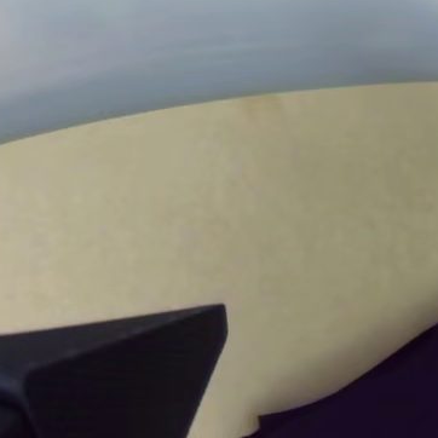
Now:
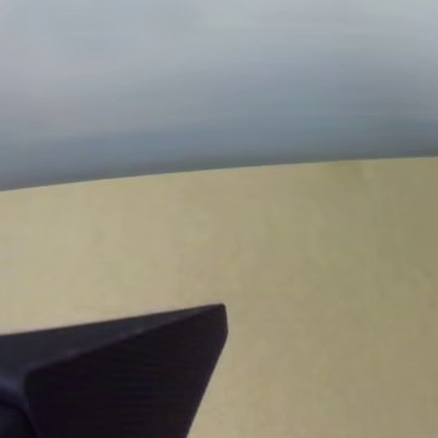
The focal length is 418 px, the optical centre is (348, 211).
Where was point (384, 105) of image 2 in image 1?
[315, 35]
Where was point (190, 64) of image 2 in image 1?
[82, 8]
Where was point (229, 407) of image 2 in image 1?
hidden
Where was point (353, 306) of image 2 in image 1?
[277, 272]
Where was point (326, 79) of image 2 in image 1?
[241, 7]
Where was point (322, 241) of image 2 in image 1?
[235, 195]
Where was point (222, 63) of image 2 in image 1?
[116, 2]
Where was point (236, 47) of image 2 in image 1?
out of view
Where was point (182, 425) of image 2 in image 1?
on the gripper
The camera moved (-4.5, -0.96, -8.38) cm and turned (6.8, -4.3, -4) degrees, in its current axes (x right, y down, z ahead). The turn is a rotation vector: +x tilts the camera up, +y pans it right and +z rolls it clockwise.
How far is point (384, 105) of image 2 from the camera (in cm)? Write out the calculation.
Same point in image 1: (315, 35)
Lens distortion: too large to triangulate
Estimated depth ≈ 63.7 cm
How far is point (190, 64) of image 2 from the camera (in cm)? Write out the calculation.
Same point in image 1: (82, 8)
Lens distortion: too large to triangulate
Estimated depth ≈ 45.7 cm
